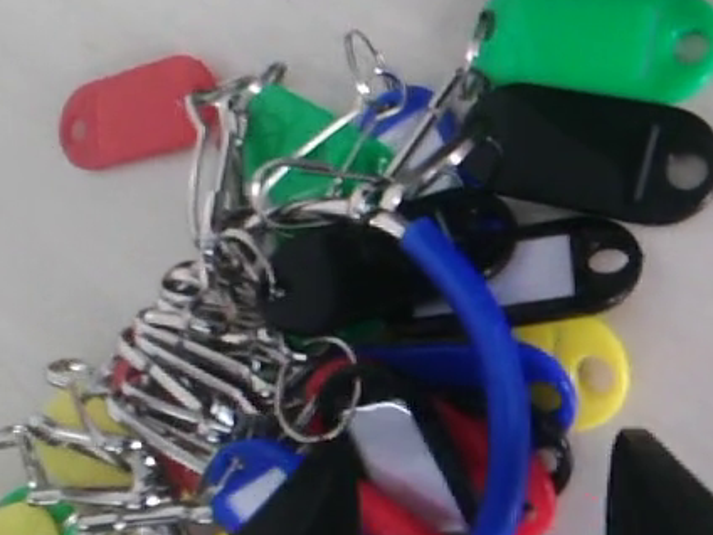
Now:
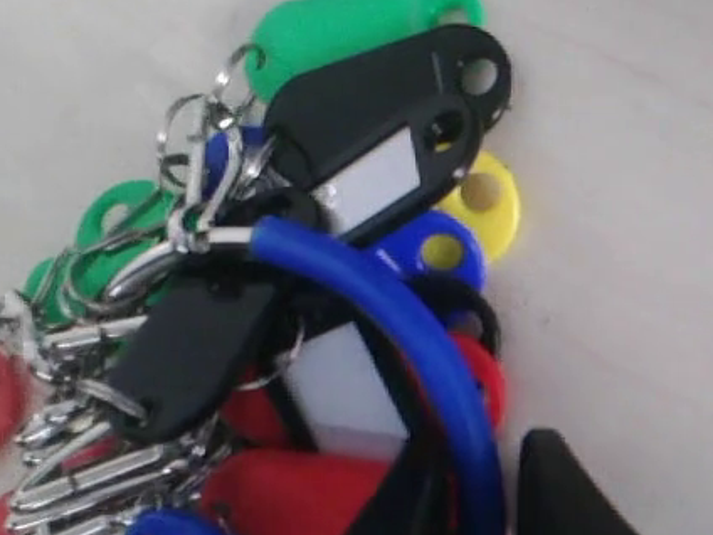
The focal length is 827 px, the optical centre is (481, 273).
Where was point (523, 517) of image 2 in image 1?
on the gripper
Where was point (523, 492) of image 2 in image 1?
on the gripper
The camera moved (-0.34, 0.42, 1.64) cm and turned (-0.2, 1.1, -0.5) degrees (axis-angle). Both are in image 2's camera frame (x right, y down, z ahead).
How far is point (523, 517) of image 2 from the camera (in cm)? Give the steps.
Match in image 1: it moves with the camera, so can't triangulate
Depth by eye ≈ 10.5 cm
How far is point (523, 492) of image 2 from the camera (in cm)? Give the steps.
Match in image 1: it moves with the camera, so can't triangulate
Depth by eye ≈ 10.4 cm
